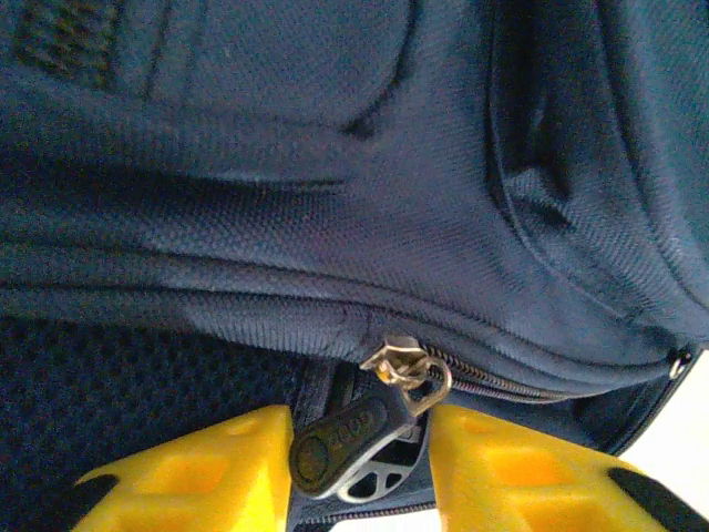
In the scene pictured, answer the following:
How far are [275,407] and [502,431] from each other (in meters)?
0.044

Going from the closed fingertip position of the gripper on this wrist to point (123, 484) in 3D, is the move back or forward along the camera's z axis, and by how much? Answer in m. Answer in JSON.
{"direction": "back", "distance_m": 0.032}

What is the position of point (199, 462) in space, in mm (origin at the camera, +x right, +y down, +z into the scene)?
(-26, 33, 72)

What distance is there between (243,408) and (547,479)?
0.191 feet

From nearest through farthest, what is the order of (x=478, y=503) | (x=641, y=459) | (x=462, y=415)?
(x=478, y=503), (x=462, y=415), (x=641, y=459)

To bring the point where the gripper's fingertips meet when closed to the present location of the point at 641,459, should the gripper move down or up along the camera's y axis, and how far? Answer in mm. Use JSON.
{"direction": "down", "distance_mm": 84}

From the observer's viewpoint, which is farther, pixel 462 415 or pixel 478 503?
pixel 462 415

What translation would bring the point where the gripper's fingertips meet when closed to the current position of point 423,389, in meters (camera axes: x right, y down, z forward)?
(0.014, -0.007, 0.005)

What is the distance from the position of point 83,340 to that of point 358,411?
5.2cm

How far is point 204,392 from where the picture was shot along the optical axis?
0.268 feet

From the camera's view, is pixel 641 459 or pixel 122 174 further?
pixel 641 459

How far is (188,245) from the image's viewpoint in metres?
0.067

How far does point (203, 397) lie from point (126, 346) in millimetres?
17

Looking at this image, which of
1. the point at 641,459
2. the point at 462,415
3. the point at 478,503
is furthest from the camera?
the point at 641,459

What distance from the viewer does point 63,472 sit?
0.070 m

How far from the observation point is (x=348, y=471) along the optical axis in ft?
0.287

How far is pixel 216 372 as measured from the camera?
83 millimetres

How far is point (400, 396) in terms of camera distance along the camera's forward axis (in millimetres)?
90

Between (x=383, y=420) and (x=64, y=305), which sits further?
(x=383, y=420)

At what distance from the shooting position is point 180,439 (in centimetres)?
7.5

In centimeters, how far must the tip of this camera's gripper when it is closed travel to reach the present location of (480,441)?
2.9

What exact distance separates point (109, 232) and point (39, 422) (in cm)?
3.3

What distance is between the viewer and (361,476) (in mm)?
98

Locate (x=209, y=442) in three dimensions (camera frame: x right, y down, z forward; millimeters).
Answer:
(-25, 30, 74)

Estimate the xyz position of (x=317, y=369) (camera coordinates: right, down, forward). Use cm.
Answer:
(-0.9, 2.4, 9.9)

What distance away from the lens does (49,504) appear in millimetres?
69
